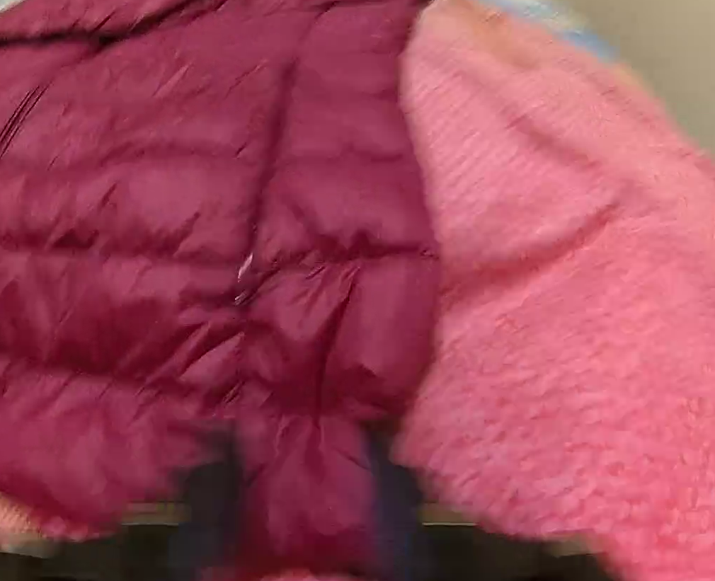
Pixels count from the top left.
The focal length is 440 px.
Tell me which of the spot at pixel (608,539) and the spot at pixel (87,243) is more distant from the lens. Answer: the spot at pixel (87,243)
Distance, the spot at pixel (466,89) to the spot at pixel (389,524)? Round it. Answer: about 0.22 meters
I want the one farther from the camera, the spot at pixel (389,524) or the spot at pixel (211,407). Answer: the spot at pixel (211,407)
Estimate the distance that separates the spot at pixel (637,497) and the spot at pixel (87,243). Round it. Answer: about 0.20 meters
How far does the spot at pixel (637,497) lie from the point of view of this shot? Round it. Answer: about 0.09 meters
